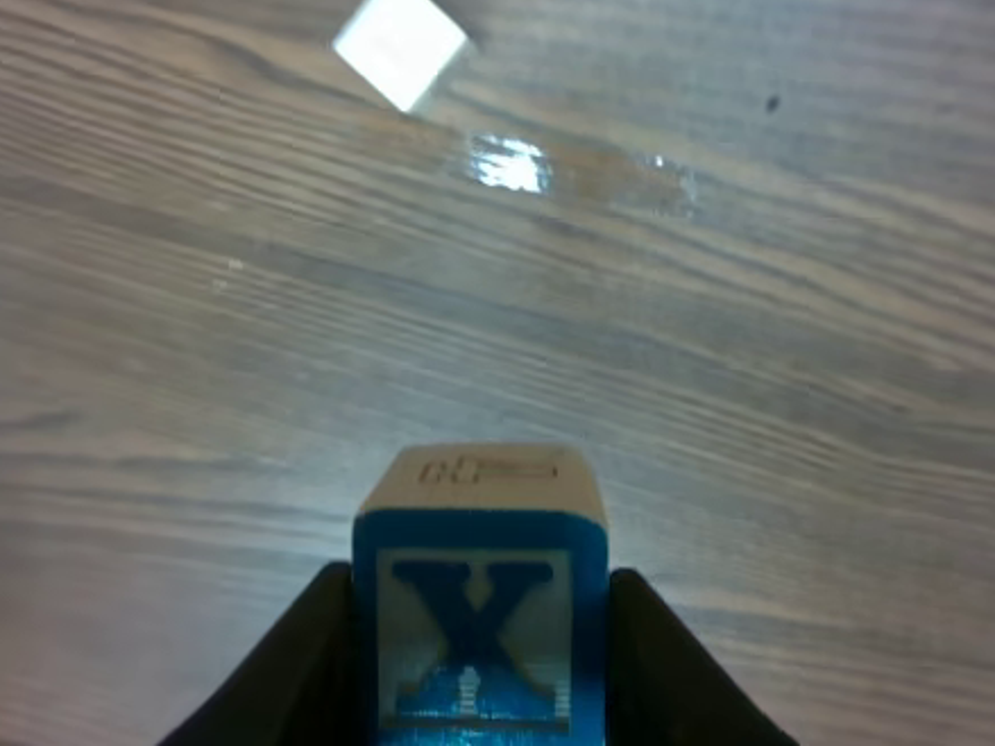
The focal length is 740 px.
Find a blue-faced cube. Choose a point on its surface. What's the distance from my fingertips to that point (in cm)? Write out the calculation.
Where the fingertips would meet: at (502, 604), depth: about 9.5 cm
Blue-faced cube: at (481, 515), depth: about 8.1 cm
Forward = object depth - fingertip depth = 8.1 - 9.5 = -1.4 cm
Right of the fingertips: about -0.2 cm
Down from the fingertips: about -1.5 cm
Straight-line distance = sqrt(forward^2 + right^2 + down^2) = sqrt((-1.4)^2 + (-0.2)^2 + (-1.5)^2) = 2.1 cm
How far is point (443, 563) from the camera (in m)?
0.08
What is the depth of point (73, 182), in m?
0.28
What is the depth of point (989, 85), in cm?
23.3
